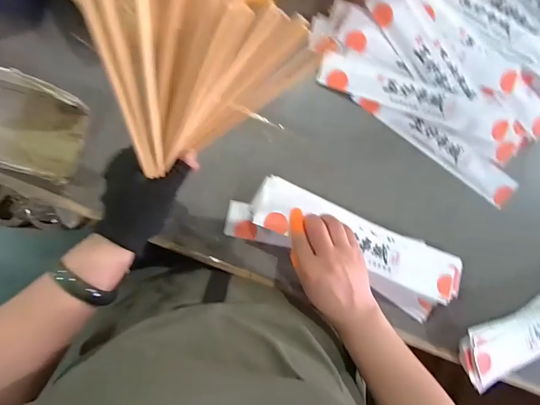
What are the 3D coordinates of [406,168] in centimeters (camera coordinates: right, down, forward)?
(19.7, -4.9, 47.5)

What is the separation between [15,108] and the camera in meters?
0.416

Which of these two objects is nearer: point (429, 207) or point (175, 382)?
point (175, 382)

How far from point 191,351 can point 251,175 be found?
0.245 meters

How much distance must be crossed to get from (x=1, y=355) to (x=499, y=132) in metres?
0.620

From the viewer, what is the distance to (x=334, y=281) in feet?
1.192

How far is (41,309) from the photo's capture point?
311mm

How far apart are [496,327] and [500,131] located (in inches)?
11.08

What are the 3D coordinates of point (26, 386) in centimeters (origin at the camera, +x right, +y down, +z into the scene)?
(-20.6, 15.6, 29.1)

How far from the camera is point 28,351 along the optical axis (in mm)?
295

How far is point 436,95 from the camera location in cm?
45.9

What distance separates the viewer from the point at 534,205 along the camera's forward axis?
1.823 ft

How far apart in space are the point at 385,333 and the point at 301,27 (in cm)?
33.0

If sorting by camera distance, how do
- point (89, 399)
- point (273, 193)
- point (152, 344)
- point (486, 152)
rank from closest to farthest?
point (89, 399)
point (152, 344)
point (273, 193)
point (486, 152)

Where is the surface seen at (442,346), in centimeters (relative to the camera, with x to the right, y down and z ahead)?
(23.7, 19.8, 44.9)

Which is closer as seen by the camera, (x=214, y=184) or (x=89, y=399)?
(x=89, y=399)

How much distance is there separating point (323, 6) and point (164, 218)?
37.4 centimetres

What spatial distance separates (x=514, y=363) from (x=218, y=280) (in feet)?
1.341

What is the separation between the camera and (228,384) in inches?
10.10

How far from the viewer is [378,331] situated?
1.241 feet

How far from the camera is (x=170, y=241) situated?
0.429m

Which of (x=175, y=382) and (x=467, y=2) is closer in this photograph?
(x=175, y=382)

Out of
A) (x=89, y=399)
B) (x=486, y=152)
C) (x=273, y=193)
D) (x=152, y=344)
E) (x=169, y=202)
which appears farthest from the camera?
(x=486, y=152)
